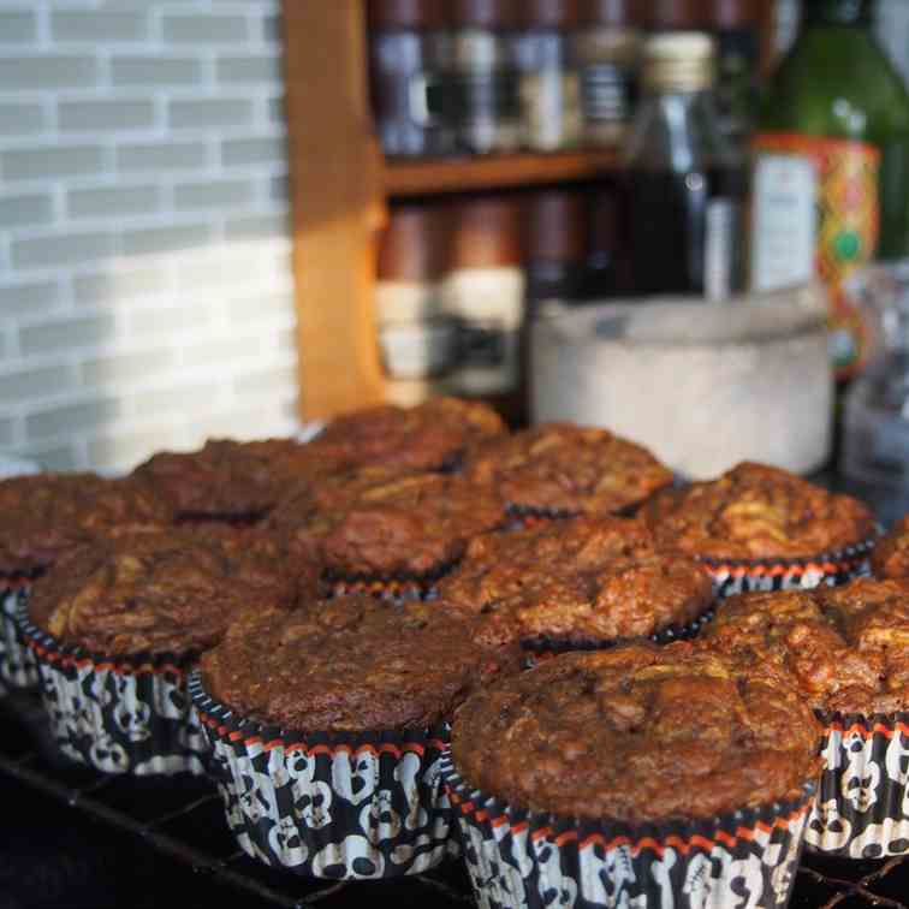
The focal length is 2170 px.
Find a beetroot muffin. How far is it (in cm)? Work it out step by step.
Position in the image: (634, 779)
Endpoints: (450, 790), (818, 765)
Apparent span = sqrt((818 - 450)^2 + (790 - 765)^2) = 369 px
Actual span ≈ 8.1 cm
Depth = focal length * actual span / apparent span = 2170 * 8.1 / 369 = 47.6 cm
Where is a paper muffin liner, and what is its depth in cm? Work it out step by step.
Position in the image: (331, 796)
Endpoints: (211, 762), (453, 832)
Apparent span = sqrt((453 - 211)^2 + (832 - 762)^2) = 252 px
Actual span ≈ 6.0 cm
Depth = focal length * actual span / apparent span = 2170 * 6.0 / 252 = 51.7 cm
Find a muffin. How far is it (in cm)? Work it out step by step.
Position in the image: (340, 731)
Endpoints: (271, 863), (408, 604)
Apparent span = sqrt((408 - 271)^2 + (863 - 604)^2) = 293 px
Actual span ≈ 7.0 cm
Depth = focal length * actual span / apparent span = 2170 * 7.0 / 293 = 51.8 cm
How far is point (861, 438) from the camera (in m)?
0.76
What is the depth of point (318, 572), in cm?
59.0
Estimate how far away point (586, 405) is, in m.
0.74
